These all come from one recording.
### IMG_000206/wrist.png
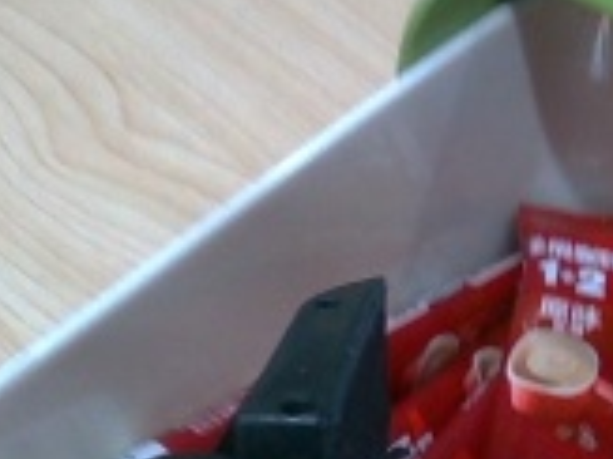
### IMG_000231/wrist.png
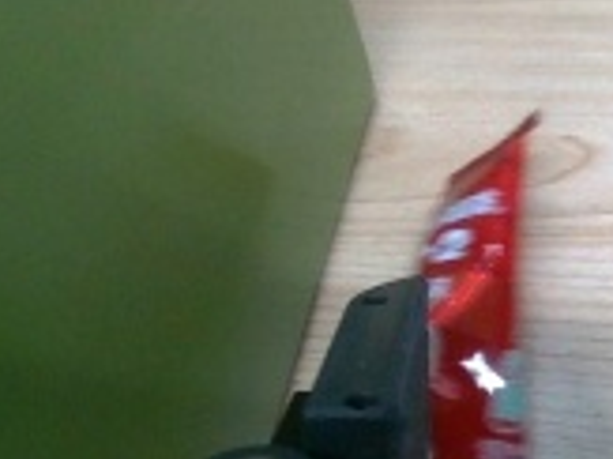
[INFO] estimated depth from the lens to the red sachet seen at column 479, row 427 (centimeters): 9.8
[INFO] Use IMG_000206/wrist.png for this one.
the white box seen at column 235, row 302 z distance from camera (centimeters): 12.4
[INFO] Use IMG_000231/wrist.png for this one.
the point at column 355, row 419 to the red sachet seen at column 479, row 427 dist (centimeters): 3.4
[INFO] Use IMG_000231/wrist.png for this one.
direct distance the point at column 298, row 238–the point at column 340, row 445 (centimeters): 8.1
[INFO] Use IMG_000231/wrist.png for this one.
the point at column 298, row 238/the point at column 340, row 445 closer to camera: point at column 340, row 445
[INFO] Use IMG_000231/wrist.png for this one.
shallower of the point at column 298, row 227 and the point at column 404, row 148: point at column 298, row 227
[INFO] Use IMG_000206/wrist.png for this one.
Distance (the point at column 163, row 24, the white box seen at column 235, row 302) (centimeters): 23.7
